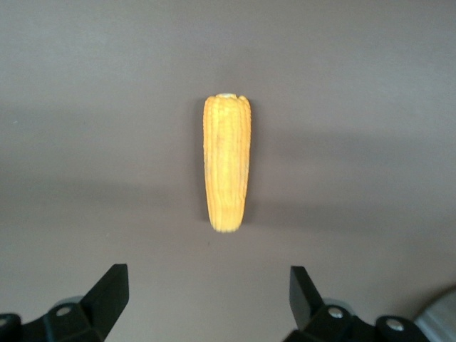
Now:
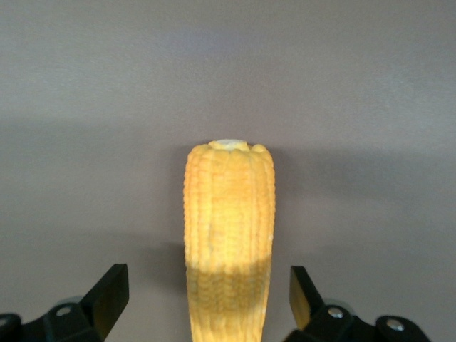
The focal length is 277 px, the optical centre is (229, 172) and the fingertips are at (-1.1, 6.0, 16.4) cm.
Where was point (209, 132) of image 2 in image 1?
[215, 89]
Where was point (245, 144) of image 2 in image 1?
[235, 95]
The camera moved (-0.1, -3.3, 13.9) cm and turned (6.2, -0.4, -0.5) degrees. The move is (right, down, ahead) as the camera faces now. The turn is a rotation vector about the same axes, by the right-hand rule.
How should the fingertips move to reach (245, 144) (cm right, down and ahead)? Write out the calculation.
Same point in image 1: (235, 95)
Lens distortion: small, but the shift is too small to rely on once the turn is undone
Depth by eye ≈ 14.9 cm
Right of the camera = (x - centre x) * depth / focal length = (245 - 229) * 14.9 / 277 = 0.9 cm
Down from the camera = (y - centre y) * depth / focal length = (144 - 172) * 14.9 / 277 = -1.5 cm
From the fingertips = (right, down, depth) - fingertips = (0.9, -1.5, 14.9) - (-1.1, 6.0, 16.4) = (2.0, -7.5, -1.5) cm
Between the fingers? no
